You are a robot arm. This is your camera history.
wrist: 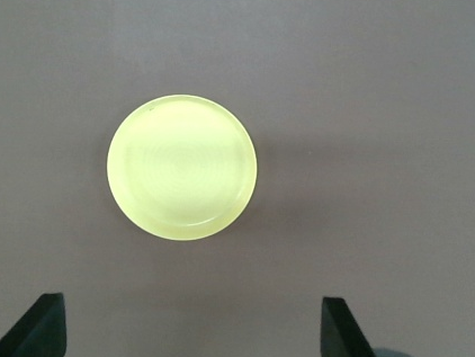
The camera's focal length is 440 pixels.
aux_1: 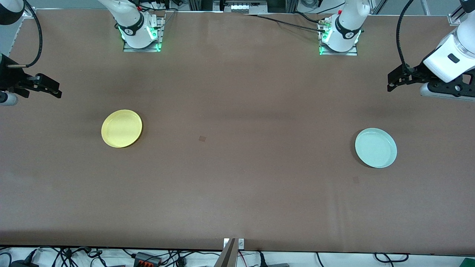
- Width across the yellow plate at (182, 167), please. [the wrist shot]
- 18.8 cm
